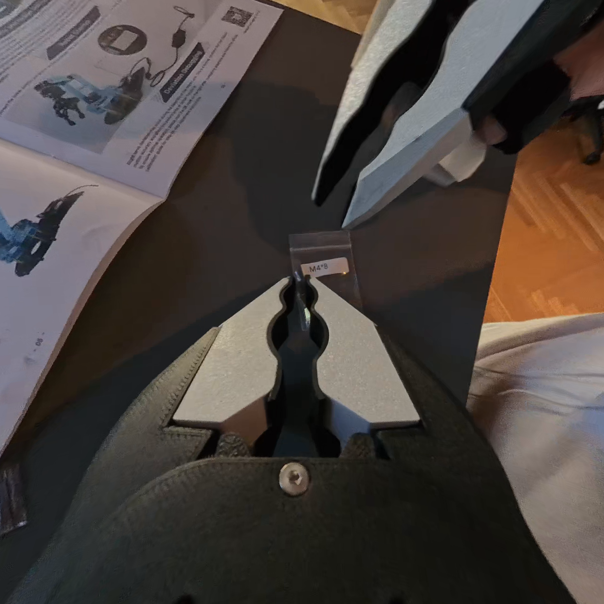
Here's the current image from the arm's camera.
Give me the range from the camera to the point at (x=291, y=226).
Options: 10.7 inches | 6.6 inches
6.6 inches
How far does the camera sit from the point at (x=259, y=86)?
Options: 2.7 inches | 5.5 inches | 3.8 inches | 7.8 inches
7.8 inches
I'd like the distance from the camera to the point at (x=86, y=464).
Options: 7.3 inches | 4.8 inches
4.8 inches
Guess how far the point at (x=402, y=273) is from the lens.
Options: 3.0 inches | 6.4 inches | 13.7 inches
6.4 inches
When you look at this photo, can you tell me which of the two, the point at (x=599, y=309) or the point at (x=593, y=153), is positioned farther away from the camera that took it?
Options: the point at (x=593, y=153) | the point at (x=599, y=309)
the point at (x=593, y=153)
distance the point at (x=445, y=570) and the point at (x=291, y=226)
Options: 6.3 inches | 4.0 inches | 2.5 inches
6.3 inches
